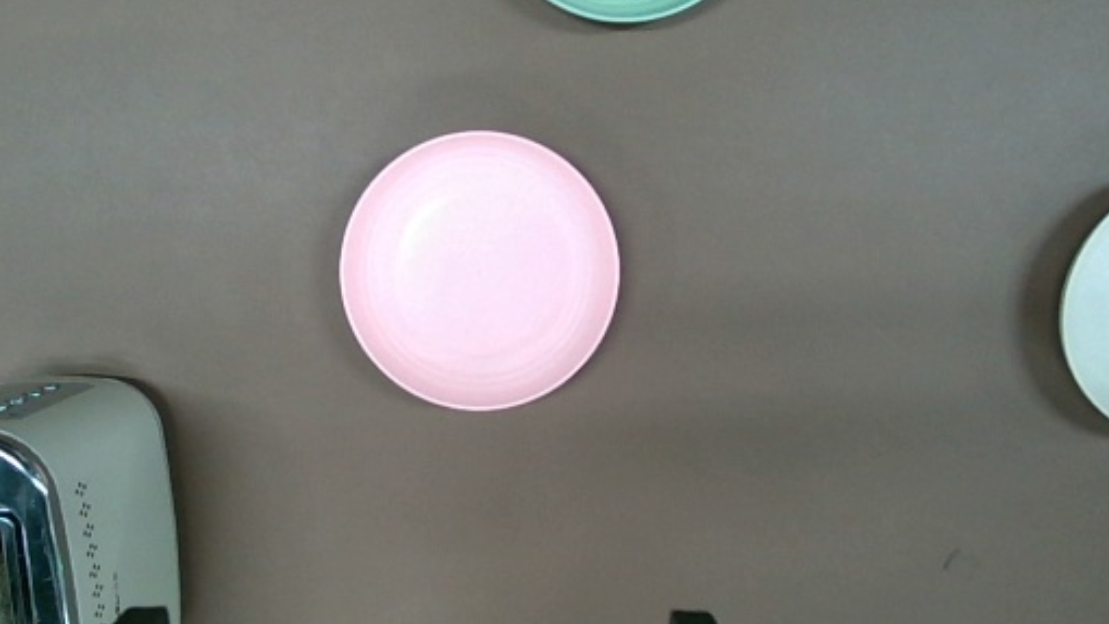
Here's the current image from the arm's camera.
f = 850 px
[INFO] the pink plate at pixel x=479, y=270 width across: 20.2 cm
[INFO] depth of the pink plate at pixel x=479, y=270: 62.2 cm
